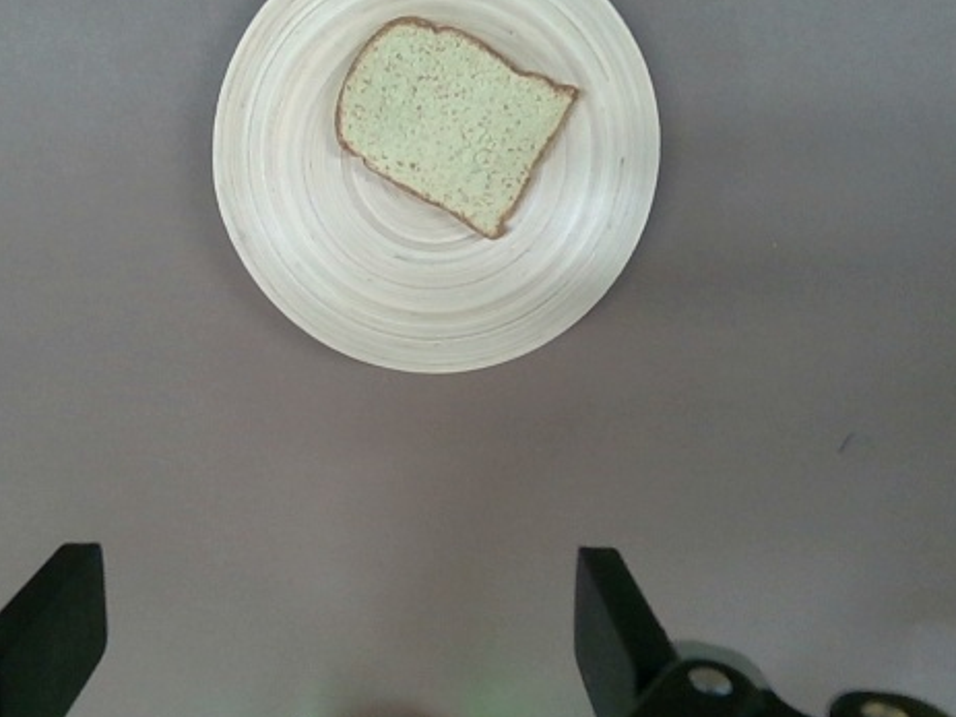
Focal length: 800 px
The physical width of the bread at x=453, y=125 comes out to 14.3 cm.
The straight-line distance between the plate at x=343, y=261 and the bread at x=453, y=125 is 12.5 cm.
From the lens, the bread at x=453, y=125 is about 54.5 cm away.
